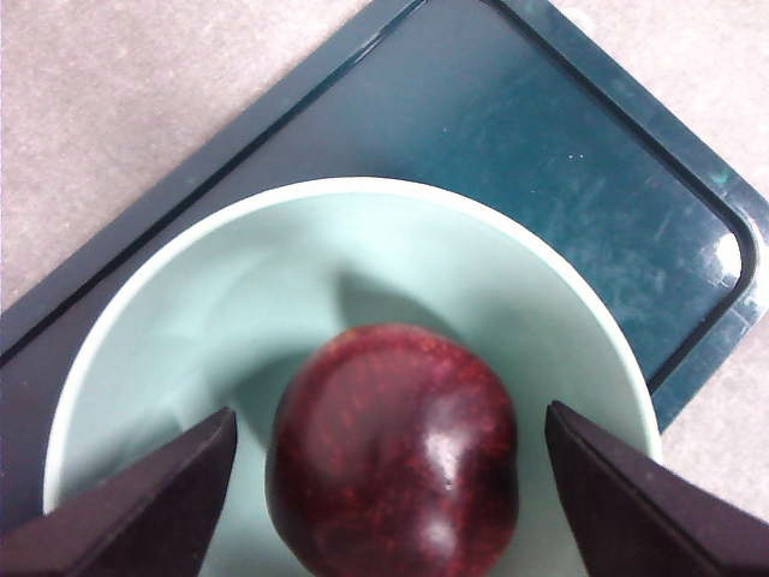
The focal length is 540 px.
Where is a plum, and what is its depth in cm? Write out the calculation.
Position in the image: (395, 451)
Opposite edges: (270, 450), (516, 450)
Apparent size = 516 - 270 = 246 px
Actual size ≈ 5.2 cm
Distance from the camera = focal length × actual size / apparent size = 540 × 5.2 / 246 = 11.4 cm
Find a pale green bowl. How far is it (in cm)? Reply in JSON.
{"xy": [182, 326], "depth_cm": 13.2}
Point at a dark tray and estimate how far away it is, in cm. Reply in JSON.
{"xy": [577, 158], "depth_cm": 18.3}
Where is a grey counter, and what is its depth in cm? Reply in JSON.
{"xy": [109, 97], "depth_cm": 18.3}
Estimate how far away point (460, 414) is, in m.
0.111
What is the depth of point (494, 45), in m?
0.190
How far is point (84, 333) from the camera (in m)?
0.166
